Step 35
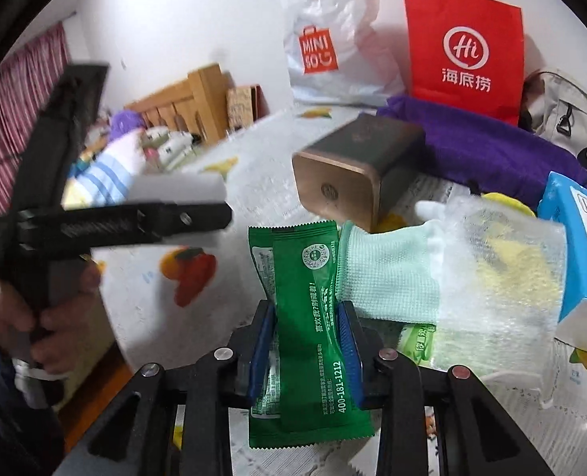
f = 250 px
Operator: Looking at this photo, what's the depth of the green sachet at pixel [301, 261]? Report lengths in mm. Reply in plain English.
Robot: It's roughly 128 mm from the lens.
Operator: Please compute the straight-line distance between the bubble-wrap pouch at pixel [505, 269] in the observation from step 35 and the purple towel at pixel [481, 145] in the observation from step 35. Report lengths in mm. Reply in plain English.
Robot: The distance is about 294 mm.
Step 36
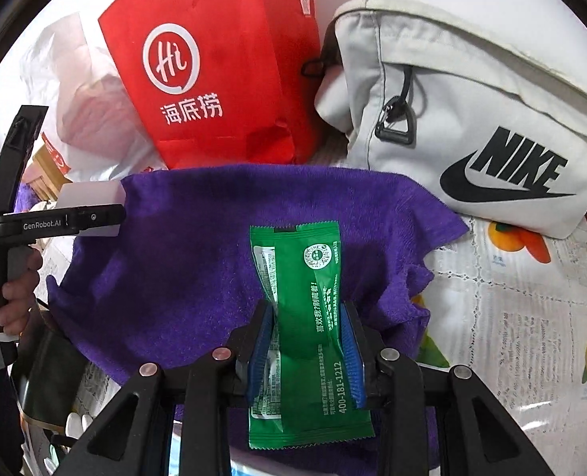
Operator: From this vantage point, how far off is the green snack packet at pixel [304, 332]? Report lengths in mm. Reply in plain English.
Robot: Roughly 105 mm.
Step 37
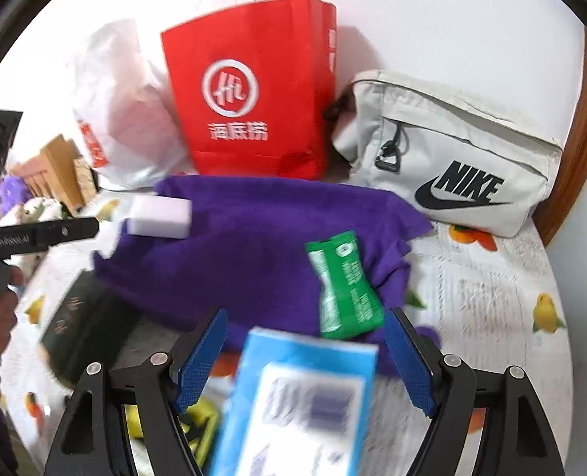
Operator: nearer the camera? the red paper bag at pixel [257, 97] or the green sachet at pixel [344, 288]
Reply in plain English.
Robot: That's the green sachet.
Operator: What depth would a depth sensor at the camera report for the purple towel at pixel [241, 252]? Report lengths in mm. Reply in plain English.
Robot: The camera is 281 mm from the purple towel at pixel [241, 252].
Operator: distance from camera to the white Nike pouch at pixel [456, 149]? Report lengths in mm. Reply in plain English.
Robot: 228 mm, roughly.
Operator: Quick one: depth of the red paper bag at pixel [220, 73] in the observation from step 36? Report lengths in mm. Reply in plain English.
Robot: I'd say 181 mm.
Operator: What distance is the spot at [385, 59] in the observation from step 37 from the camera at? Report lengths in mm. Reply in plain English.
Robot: Its depth is about 288 mm.
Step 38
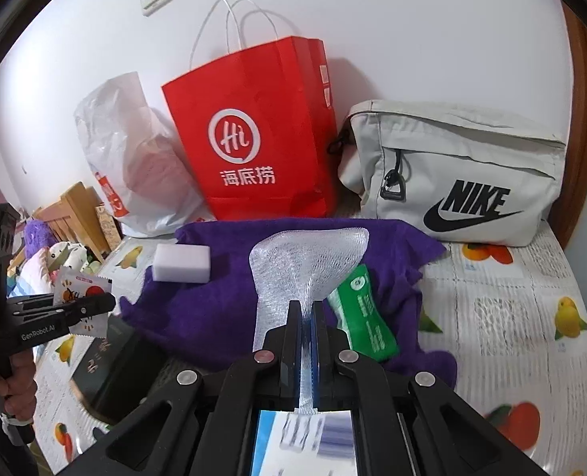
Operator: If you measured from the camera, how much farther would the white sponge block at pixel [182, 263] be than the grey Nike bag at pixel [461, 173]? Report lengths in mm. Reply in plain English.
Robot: Depth difference is 72 mm.
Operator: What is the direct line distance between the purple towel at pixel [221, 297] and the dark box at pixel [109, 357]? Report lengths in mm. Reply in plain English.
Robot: Straight line: 165 mm.
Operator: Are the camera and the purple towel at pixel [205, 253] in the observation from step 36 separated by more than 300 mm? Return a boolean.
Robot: False
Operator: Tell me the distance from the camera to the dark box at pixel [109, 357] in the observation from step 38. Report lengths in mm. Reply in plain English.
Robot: Close to 184 mm.
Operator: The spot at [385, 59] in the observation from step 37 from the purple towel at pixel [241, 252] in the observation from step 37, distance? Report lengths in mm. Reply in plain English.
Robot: Estimated: 356 mm.
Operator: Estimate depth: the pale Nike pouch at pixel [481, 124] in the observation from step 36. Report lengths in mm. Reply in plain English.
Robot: The pale Nike pouch at pixel [481, 124] in the observation from step 36 sits about 124 mm away.
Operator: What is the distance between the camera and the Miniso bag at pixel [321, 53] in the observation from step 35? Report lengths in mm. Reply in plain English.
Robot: I'd say 371 mm.
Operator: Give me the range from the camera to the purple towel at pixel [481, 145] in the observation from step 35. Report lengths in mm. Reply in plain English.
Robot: 277 mm.
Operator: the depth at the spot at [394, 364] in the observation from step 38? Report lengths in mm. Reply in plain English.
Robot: 164 mm.
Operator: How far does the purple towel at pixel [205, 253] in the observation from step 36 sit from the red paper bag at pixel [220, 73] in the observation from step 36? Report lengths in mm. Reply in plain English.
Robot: 166 mm
